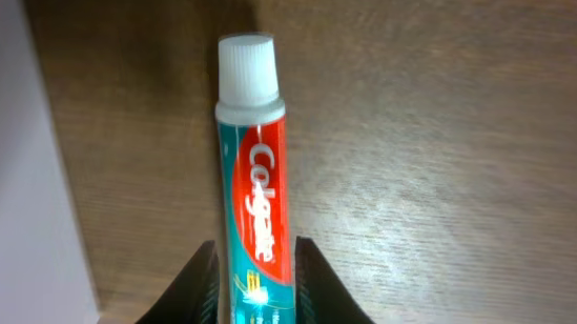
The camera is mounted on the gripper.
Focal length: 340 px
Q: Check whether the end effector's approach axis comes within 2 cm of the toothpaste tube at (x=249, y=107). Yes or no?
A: No
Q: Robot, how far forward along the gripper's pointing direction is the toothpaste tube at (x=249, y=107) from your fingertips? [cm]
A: 1.9 cm
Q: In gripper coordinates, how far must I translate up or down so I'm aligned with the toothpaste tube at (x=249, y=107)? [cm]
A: 3.8 cm up
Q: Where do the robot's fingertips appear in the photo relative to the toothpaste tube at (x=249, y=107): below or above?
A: Below
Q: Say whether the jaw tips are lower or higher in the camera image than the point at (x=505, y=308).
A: Higher
